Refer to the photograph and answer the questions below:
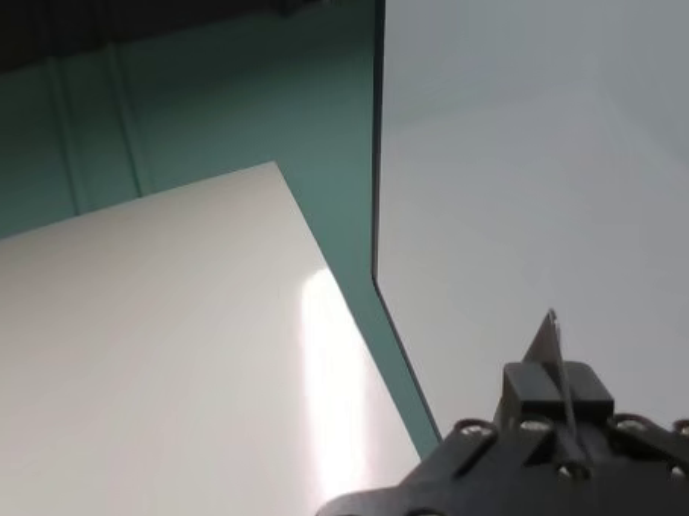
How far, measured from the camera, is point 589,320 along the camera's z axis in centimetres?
45.3

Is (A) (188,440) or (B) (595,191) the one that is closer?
(B) (595,191)

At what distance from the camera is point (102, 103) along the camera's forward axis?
2.08m

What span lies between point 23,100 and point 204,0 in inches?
19.58

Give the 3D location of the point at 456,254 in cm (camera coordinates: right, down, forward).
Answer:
(7.9, -0.3, 65.2)

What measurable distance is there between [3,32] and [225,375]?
1.15m

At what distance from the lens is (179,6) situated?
87.70 inches

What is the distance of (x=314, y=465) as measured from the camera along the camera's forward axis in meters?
1.41

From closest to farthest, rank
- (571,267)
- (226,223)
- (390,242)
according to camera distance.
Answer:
(571,267), (390,242), (226,223)

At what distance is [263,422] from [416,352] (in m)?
0.63

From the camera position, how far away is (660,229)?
1.178 ft

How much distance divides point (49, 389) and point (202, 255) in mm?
368

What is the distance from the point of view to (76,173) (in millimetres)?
1952

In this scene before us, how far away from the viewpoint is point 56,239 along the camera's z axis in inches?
69.87

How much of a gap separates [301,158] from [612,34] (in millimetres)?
1619

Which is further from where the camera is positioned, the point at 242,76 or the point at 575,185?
the point at 242,76

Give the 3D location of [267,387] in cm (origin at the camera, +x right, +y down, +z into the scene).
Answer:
(-12.6, 21.3, 150.9)

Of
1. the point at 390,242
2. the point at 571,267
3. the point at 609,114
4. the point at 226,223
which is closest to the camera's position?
the point at 609,114

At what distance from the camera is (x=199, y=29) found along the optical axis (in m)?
2.23

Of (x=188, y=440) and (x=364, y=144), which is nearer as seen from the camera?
(x=188, y=440)

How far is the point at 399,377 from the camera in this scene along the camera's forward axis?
159.1 cm

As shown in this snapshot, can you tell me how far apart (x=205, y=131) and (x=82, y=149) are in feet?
0.89

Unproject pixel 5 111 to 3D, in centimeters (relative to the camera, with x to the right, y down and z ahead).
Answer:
(-77.5, -33.5, 208.2)
